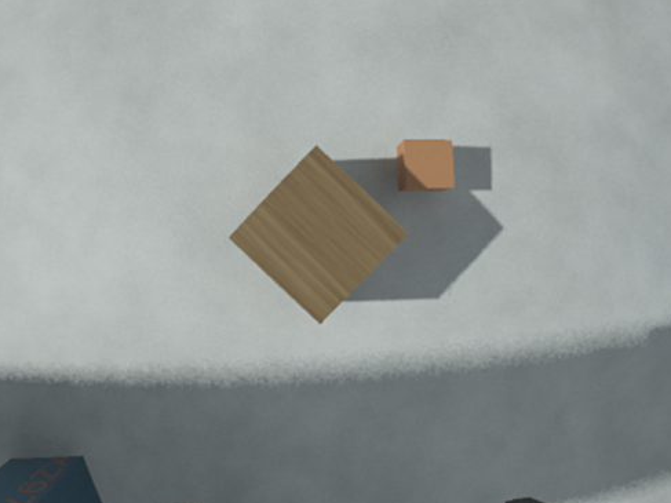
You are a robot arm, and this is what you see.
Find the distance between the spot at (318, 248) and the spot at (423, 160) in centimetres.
about 4.8 cm
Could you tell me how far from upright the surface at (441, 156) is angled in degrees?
about 90 deg
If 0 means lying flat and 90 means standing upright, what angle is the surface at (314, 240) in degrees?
about 0 deg
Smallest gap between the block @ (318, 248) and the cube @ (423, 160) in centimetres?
about 1.2 cm
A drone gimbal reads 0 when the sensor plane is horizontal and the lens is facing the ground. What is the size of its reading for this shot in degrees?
about 4 deg
